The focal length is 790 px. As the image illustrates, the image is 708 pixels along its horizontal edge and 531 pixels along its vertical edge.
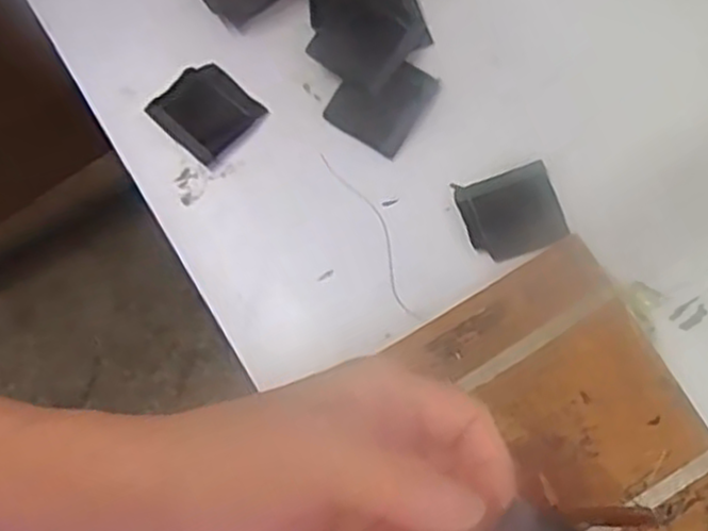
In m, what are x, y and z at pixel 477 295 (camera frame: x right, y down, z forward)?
(0.067, 0.016, 0.427)

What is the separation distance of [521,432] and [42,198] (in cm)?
99.5

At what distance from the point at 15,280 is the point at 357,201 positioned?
1.01m

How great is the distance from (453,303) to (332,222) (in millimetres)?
86

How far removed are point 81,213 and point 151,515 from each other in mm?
1095

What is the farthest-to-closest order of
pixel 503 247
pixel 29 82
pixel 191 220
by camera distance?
pixel 29 82 → pixel 191 220 → pixel 503 247

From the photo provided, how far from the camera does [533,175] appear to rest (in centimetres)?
44.2

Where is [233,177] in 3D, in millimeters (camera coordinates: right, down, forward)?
(-66, -50, 481)

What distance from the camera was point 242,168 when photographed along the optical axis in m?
0.48

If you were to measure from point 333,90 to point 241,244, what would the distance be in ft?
0.34

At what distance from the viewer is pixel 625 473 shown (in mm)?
384

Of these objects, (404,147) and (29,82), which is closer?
(404,147)

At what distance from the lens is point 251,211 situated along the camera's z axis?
0.47 metres

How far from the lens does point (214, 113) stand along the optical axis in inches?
18.84

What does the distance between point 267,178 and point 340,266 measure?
6.9 cm

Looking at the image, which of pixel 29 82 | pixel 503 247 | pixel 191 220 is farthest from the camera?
pixel 29 82

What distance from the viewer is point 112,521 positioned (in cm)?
26.9

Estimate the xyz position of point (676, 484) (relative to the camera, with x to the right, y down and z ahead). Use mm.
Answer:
(163, 112, 377)

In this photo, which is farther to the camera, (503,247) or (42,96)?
(42,96)

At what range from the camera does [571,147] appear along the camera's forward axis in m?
0.45

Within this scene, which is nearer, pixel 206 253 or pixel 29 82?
pixel 206 253

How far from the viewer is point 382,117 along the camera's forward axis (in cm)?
46.9

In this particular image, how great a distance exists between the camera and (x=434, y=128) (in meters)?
0.46
